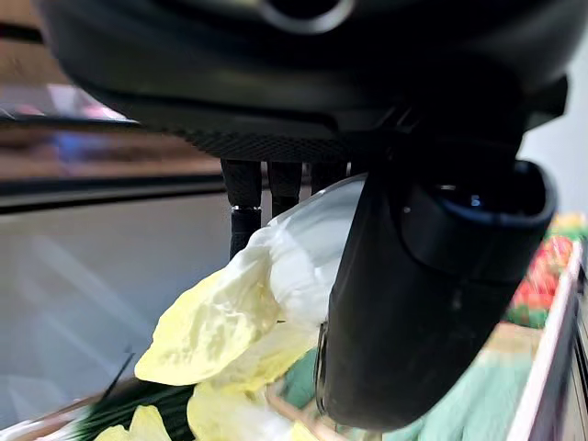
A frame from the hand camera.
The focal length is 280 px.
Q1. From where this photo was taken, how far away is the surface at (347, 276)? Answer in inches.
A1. 3.0

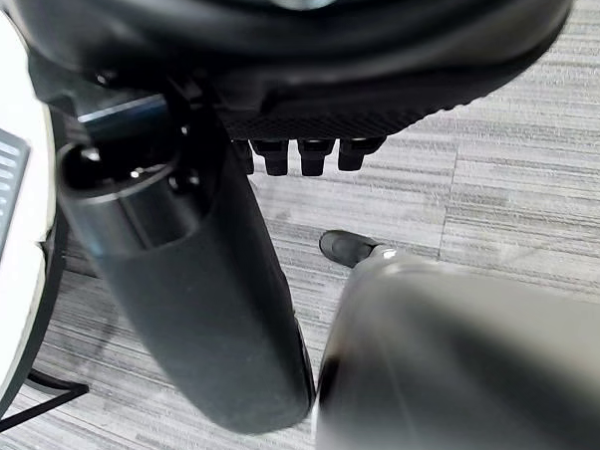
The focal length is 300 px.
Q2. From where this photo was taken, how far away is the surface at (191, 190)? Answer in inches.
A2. 1.7

